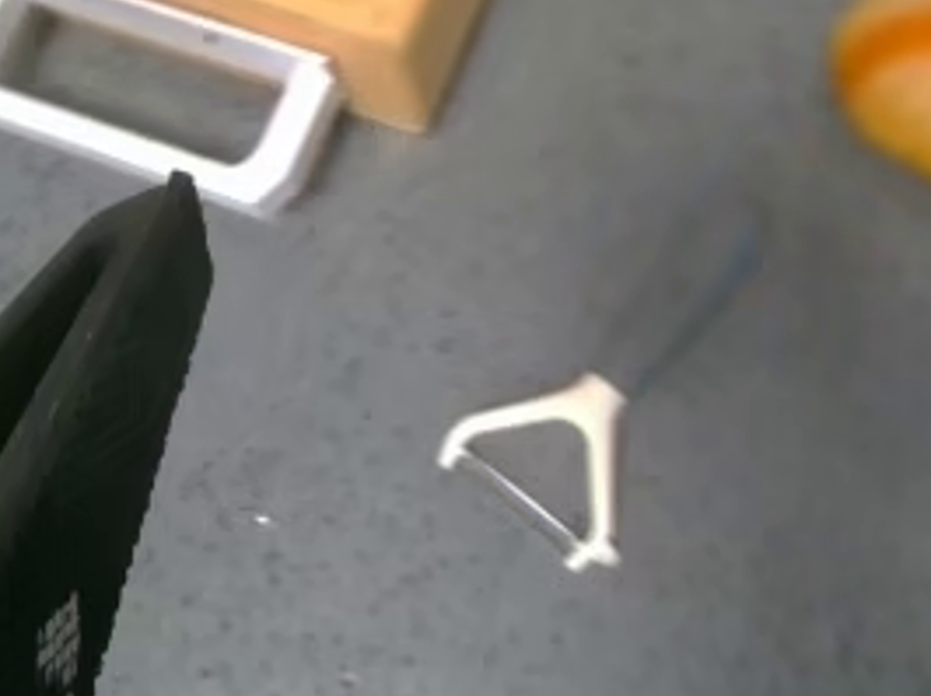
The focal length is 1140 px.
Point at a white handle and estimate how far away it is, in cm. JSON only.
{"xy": [253, 183], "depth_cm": 39.4}
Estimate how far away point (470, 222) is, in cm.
43.1
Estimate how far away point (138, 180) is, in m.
0.44
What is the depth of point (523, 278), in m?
0.42
